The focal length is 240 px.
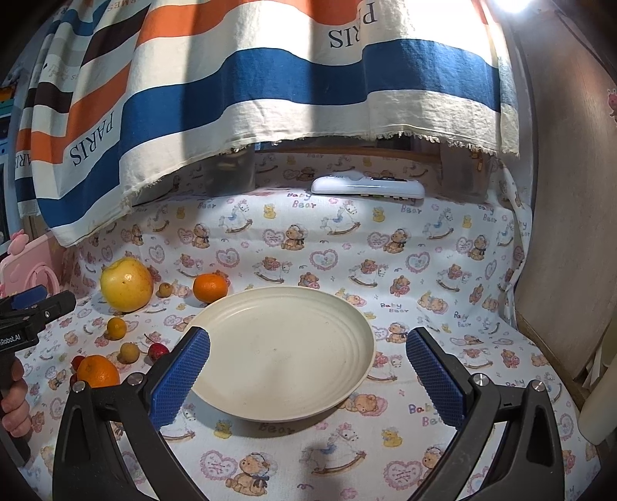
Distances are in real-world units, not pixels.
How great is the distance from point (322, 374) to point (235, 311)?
0.14 m

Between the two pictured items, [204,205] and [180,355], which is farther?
[204,205]

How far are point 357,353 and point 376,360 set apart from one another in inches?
0.89

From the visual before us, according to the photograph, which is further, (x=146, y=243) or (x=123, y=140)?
(x=146, y=243)

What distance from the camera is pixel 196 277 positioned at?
1.105ft

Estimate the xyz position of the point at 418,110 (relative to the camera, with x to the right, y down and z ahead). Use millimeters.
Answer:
(108, -147, 180)

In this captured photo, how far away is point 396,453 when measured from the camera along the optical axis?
0.12m

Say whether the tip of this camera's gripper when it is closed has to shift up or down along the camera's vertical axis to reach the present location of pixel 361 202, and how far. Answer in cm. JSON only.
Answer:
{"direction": "up", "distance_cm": 10.4}

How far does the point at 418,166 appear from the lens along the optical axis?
14.14 inches

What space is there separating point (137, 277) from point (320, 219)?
27.1cm

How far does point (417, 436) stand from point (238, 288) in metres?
0.30

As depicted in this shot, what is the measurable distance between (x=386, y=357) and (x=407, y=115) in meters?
0.25

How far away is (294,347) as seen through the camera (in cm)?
23.4

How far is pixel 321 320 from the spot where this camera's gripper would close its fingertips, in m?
0.15

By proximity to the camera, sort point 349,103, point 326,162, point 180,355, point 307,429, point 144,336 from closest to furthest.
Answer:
point 180,355 → point 307,429 → point 144,336 → point 349,103 → point 326,162

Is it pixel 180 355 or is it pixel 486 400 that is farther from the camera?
pixel 180 355

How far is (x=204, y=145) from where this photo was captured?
0.793ft

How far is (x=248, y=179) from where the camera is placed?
317 millimetres

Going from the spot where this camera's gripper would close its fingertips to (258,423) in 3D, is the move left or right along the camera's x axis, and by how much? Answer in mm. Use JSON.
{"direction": "left", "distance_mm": 41}

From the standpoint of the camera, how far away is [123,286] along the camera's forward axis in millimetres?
255

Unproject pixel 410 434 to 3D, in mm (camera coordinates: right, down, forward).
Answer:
(79, 136, 134)

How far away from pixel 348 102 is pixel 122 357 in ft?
1.39

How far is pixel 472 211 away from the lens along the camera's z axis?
261 millimetres

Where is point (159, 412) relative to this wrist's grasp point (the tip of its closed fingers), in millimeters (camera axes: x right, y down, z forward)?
(-49, 13, -76)

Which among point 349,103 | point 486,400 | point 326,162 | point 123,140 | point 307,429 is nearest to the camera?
point 486,400

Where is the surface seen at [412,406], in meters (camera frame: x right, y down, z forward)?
(0.089, 0.125, 0.160)

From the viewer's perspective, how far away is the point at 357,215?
27.4cm
